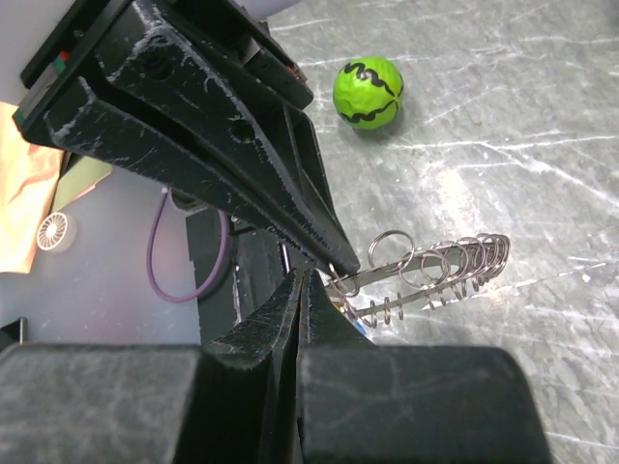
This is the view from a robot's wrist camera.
(1) distance camera the black squiggle at column 373, row 79
Round it. Spell it out.
Solution: Forty-one centimetres
(2) What's the distance from my viewpoint to the spot at pixel column 429, row 170? Round it. Spell it out.
Solution: Forty-four centimetres
(3) How far would I have to move to get from the black squiggle at column 373, row 79 to the spot at pixel column 43, row 376 in a straight line? Round it. Spell it out.
Solution: Forty-two centimetres
(4) Work out how far the spot at pixel column 475, row 63 is from the camera's viewpoint. Round it. Spell it out.
Solution: Forty-six centimetres
(5) Distance of the spot at pixel column 601, row 391 from camera < 80 centimetres? Write 1 for yes and 0 for no.
Solution: 1
(6) how far away is the spot at pixel column 475, row 63 from the spot at pixel column 297, row 207
Round it. Spell it out.
Solution: Forty-two centimetres
(7) Which sits further from the lens, the spot at pixel column 368, row 176 or the spot at pixel column 49, row 328?
Solution: The spot at pixel column 49, row 328
